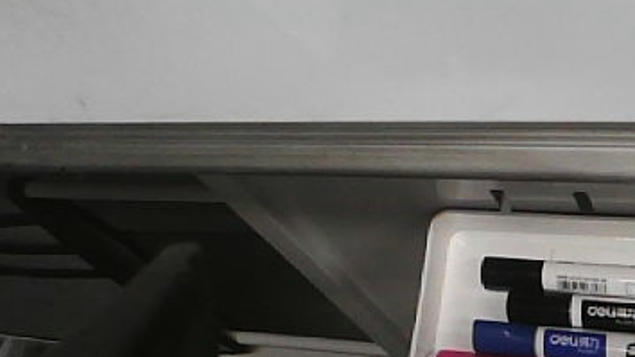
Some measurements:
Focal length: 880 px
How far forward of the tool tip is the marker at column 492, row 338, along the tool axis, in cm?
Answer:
24.7 cm
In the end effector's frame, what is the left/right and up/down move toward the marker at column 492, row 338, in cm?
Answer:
right: 3.1 cm, then down: 19.9 cm
